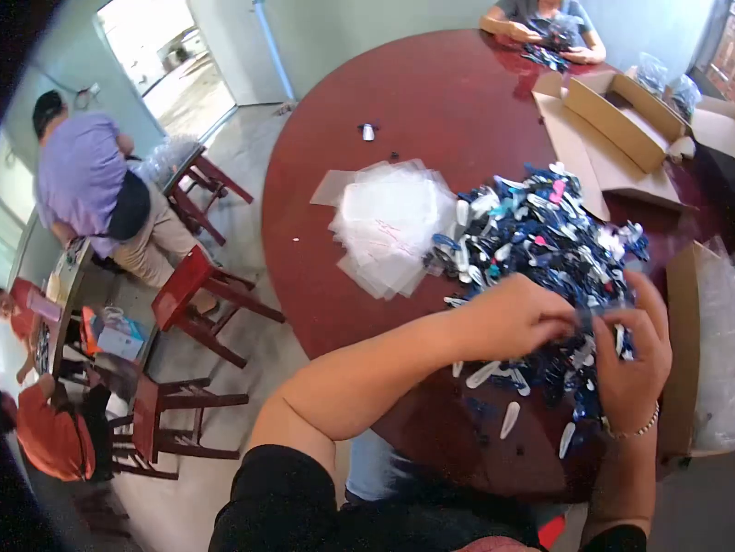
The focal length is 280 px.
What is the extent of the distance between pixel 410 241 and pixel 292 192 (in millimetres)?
230

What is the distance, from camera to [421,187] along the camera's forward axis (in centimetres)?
41.0

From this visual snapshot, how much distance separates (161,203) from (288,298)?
3.351 feet

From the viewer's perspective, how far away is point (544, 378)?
27.2cm

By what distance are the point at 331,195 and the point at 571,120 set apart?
1.739 feet

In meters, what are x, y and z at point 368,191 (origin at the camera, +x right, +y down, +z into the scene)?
(0.000, -0.128, 0.418)

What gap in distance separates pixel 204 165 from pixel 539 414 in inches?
72.56

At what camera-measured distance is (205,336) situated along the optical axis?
1044 mm

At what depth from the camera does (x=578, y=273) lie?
277 mm

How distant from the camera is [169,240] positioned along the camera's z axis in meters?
0.997

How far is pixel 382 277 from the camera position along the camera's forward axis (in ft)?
1.227

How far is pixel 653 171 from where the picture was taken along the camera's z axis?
0.333 meters

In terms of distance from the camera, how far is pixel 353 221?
0.406 meters

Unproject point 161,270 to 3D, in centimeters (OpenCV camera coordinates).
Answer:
(-97.0, -2.7, 105.7)

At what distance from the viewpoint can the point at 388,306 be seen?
0.363 meters

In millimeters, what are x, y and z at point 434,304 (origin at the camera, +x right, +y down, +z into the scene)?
(85, 37, 350)
